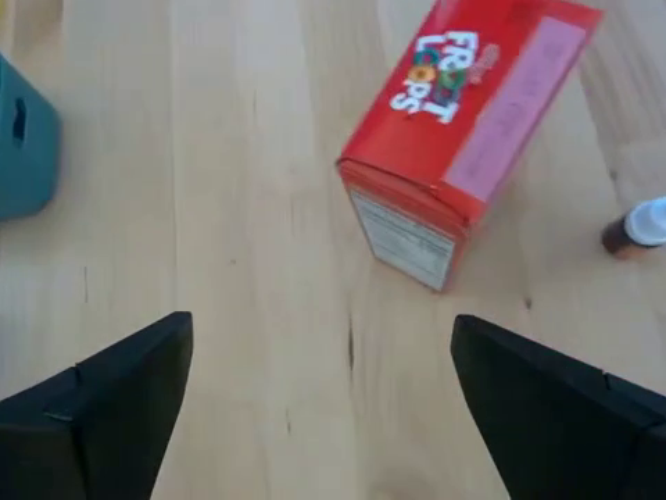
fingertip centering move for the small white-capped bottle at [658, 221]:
right 13.8 centimetres / up 0.8 centimetres
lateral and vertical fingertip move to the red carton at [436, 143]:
right 3.2 centimetres / up 4.2 centimetres
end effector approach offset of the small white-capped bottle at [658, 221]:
7.1 centimetres
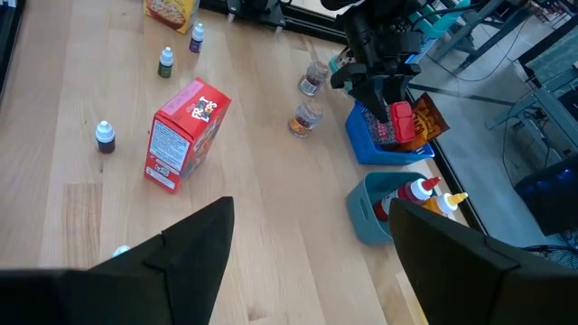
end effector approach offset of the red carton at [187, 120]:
16.8 centimetres
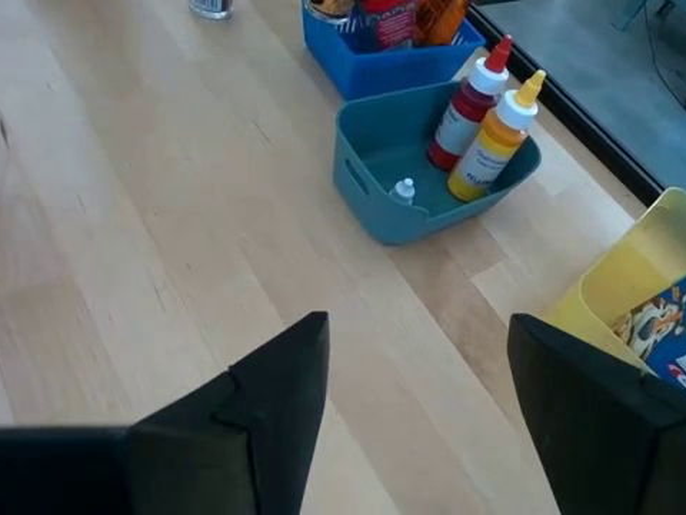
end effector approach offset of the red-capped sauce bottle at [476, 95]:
27.5 centimetres
